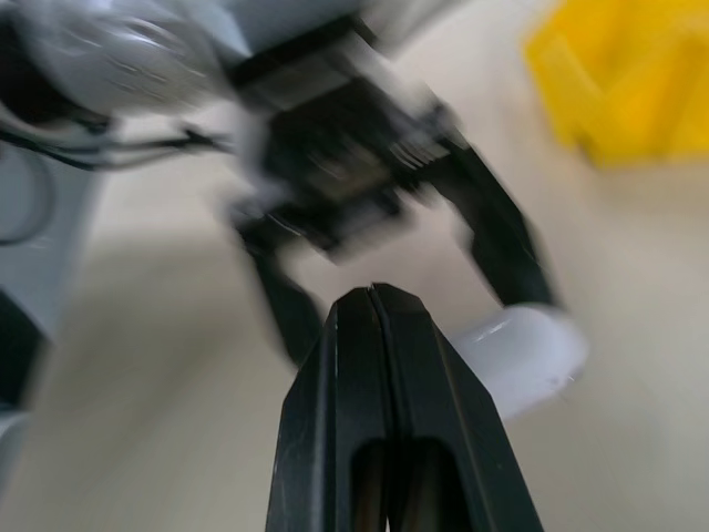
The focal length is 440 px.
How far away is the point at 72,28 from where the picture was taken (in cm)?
16.0

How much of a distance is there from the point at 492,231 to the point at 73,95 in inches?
6.91

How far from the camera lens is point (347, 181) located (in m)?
0.139

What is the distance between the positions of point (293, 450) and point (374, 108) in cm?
10.3

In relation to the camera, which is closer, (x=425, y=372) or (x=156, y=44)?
(x=425, y=372)

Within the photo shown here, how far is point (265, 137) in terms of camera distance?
135mm

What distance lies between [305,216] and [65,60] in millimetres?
116

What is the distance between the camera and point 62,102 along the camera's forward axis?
0.607 ft

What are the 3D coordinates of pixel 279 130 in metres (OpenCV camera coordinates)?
(-0.021, -0.041, 0.133)

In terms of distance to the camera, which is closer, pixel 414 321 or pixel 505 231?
pixel 414 321

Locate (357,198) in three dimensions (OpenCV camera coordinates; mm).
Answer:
(3, -22, 143)

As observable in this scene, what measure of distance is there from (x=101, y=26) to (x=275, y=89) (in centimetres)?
8.2

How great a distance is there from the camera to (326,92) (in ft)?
0.416

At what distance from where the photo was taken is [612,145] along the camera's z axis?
232mm

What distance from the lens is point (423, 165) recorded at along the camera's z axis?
0.463ft

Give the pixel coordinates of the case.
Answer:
(521, 348)

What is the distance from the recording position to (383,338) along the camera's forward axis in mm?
71
